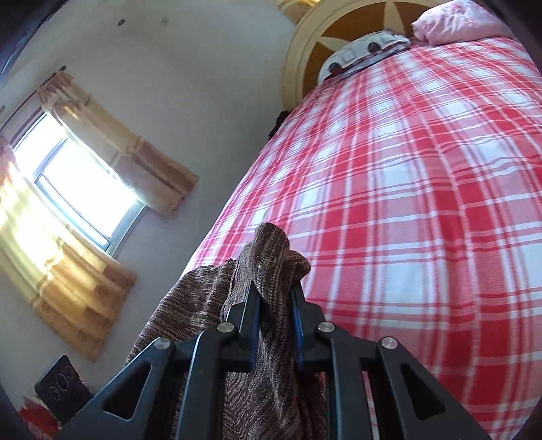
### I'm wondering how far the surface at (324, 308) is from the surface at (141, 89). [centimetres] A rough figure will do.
Around 205 cm.

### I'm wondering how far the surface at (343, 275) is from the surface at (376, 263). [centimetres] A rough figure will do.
Around 4 cm.

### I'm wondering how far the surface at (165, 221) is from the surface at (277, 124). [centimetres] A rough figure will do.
Around 120 cm.

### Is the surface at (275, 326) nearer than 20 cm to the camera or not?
yes

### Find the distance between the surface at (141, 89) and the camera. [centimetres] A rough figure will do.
Close to 119 cm.

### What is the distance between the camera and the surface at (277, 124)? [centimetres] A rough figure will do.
Estimated at 161 cm.

